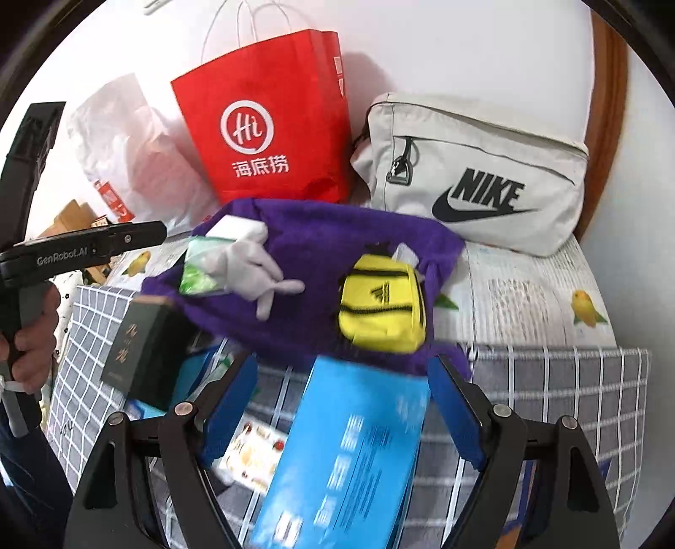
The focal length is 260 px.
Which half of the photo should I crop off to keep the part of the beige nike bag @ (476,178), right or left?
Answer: left
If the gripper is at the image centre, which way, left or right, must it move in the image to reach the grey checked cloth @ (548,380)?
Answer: right
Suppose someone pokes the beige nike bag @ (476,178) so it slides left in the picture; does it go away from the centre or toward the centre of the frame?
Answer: toward the centre
